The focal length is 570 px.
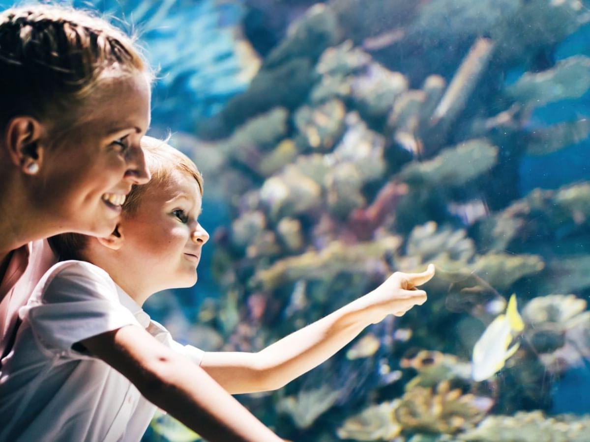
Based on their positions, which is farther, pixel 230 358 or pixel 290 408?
pixel 290 408

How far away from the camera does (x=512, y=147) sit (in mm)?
2166

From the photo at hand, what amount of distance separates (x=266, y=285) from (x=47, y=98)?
2.20 metres

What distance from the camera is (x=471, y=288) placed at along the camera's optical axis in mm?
2230

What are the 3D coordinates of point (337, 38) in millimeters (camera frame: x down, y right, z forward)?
(-869, 200, 2729)

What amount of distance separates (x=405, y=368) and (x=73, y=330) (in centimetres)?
201

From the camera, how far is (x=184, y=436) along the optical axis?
2701 millimetres

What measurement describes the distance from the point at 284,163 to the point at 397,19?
835 mm

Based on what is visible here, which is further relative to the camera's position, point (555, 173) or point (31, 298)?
point (555, 173)

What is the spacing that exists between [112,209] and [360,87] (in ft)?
7.23

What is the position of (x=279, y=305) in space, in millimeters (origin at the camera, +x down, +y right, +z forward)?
(395, -74, 2680)

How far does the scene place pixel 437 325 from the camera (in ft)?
7.54

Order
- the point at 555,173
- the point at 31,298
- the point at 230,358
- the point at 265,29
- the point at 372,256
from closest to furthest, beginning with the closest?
the point at 31,298 < the point at 230,358 < the point at 555,173 < the point at 372,256 < the point at 265,29

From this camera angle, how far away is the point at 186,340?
112 inches

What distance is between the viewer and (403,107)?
2.49 m

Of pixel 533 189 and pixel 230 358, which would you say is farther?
pixel 533 189

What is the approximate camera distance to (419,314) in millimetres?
2348

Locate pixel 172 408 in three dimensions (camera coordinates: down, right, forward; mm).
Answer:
(160, -104, 490)

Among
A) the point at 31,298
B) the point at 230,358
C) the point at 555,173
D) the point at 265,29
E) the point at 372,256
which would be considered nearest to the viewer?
the point at 31,298

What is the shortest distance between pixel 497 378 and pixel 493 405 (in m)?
0.10

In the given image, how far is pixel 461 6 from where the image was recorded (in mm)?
2322

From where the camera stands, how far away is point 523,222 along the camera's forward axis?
7.03 feet

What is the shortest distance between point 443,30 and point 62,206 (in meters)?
2.12
